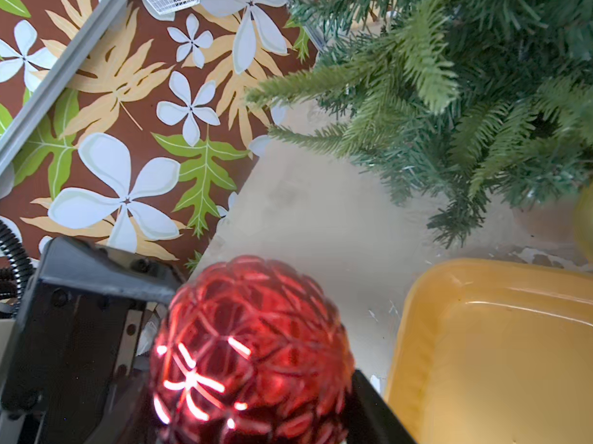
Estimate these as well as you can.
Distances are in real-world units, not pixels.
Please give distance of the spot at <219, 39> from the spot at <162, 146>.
roughly 257 mm

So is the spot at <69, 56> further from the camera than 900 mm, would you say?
No.

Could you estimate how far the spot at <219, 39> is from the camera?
It's 686 mm away.

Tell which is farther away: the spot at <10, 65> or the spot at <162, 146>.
The spot at <162, 146> is farther.

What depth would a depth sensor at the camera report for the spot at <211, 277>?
Maybe 83 mm.

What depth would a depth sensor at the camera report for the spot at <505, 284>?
The spot at <505, 284> sits about 329 mm away.

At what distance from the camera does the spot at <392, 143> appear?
I'd say 251 mm.

